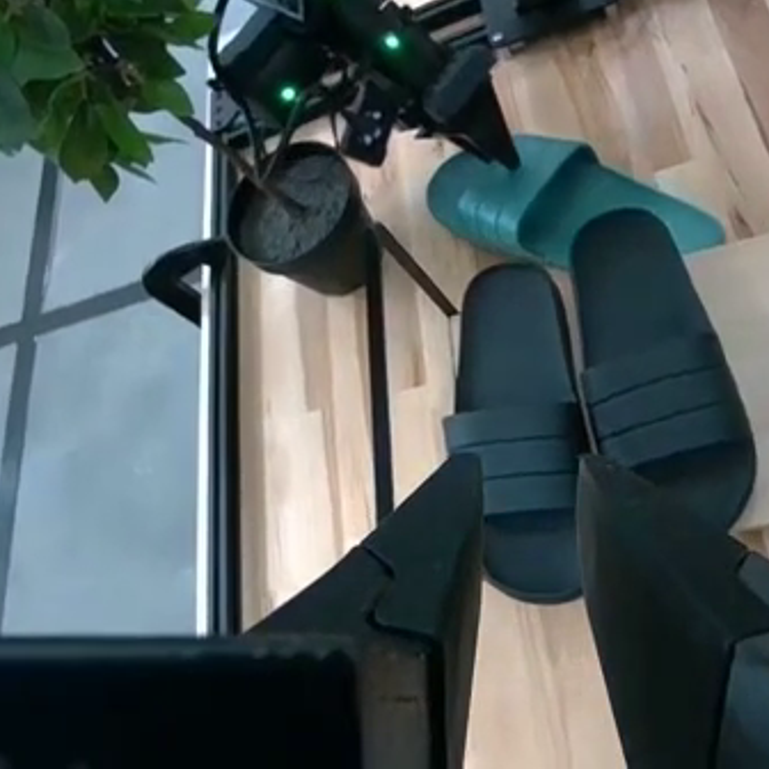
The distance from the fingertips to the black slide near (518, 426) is 36.4 centimetres.
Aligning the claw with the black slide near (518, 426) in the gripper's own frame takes 1.6 centimetres to the right and 14.3 centimetres down.
